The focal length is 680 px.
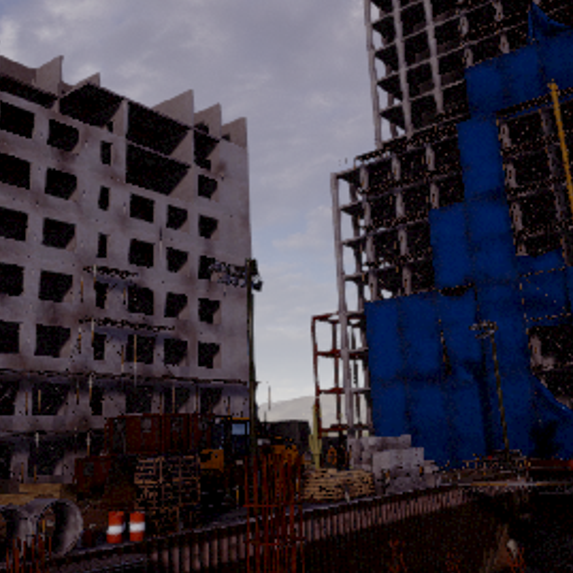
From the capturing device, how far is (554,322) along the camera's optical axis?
191ft

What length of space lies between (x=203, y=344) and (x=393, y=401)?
746 inches

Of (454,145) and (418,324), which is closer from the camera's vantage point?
(418,324)

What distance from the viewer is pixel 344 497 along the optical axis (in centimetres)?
3556

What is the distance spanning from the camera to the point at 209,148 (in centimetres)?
6884

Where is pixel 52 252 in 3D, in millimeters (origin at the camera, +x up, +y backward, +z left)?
(2644, -50628, 17285)

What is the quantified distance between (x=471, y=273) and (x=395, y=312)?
340 inches

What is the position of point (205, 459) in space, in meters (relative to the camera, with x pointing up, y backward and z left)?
(-7.96, -32.60, 3.74)

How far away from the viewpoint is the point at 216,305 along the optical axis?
6508 cm

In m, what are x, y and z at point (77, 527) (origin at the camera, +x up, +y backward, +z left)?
(-7.72, -22.81, 6.73)

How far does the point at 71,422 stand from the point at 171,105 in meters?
33.2

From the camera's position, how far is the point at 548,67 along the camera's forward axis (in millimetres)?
64876

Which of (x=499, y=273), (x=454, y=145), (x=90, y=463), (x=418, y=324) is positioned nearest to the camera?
(x=90, y=463)

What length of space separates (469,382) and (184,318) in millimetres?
26101

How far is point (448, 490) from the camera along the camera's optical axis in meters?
42.6

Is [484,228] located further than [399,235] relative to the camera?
No

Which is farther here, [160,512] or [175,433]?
[175,433]

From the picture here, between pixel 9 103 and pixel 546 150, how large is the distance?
147 ft

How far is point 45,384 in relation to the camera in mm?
52709

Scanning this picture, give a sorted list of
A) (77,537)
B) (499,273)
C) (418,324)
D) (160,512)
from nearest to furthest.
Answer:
(77,537) < (160,512) < (499,273) < (418,324)

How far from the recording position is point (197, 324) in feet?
201

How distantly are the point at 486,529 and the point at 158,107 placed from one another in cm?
4868

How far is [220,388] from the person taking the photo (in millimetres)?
62598
